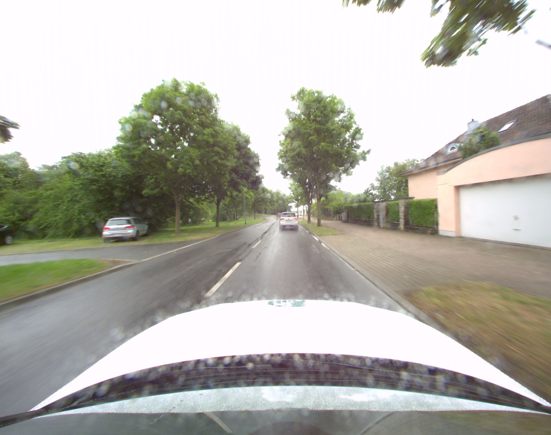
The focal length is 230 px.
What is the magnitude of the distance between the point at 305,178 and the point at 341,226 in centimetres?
868

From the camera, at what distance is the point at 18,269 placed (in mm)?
6751

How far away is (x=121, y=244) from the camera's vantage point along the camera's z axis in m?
13.3

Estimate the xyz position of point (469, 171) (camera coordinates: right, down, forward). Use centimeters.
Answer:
(830, -194, 957)

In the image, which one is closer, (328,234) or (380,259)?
(380,259)

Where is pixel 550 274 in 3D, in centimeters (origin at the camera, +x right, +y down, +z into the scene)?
(538, 110, 438)

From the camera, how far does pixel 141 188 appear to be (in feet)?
57.2

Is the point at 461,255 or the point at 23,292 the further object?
the point at 461,255

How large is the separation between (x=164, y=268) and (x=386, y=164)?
115 ft

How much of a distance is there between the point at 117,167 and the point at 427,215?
20.3 meters

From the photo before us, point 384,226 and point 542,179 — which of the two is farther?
point 384,226

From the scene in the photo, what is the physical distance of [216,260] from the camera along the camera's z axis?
7.79 metres

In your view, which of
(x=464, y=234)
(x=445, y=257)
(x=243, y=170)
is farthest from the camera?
(x=243, y=170)

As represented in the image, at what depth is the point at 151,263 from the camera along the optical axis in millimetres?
7571

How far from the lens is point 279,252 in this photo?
9.05 meters

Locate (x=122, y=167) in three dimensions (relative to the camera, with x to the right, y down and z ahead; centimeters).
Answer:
(-1094, -356, 1701)

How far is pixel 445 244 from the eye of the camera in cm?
833

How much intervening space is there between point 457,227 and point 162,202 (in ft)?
63.8

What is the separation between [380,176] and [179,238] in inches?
1214

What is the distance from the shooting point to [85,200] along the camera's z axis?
56.6ft

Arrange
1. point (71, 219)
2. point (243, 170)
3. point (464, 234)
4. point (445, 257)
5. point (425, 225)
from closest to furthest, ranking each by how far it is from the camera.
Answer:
point (445, 257) < point (464, 234) < point (425, 225) < point (71, 219) < point (243, 170)

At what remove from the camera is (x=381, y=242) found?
384 inches

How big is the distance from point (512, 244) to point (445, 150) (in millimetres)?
16875
